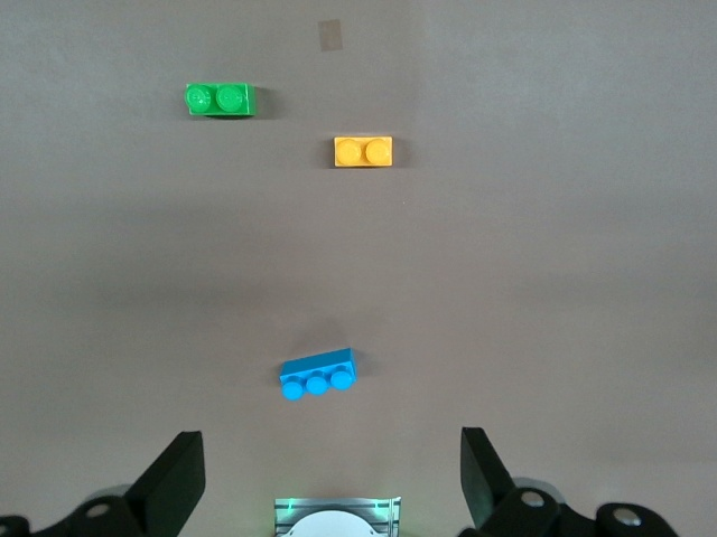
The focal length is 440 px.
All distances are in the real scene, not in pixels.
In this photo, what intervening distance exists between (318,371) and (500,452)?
12.40 inches

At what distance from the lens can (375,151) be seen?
0.462 m

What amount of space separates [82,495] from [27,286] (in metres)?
0.340

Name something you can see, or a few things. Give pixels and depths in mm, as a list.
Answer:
- green brick (221, 100): 441 mm

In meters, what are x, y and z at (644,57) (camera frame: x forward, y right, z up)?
(0.482, 0.317, 0.242)

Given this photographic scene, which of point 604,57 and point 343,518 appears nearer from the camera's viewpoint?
point 604,57

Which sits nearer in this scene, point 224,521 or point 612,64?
point 612,64

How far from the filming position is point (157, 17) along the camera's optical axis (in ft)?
1.500

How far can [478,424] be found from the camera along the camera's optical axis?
63.4 centimetres

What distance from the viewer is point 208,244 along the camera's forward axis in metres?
0.538

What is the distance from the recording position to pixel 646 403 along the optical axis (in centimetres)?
63.0

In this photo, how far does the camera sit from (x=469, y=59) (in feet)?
1.570

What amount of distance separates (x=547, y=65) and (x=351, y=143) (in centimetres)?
23.9

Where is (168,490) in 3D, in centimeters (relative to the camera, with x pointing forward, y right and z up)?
(12.3, -5.5, -6.2)

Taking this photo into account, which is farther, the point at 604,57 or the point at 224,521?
the point at 224,521

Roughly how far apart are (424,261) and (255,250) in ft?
0.694

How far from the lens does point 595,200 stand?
1.746 feet

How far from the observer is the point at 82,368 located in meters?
0.588
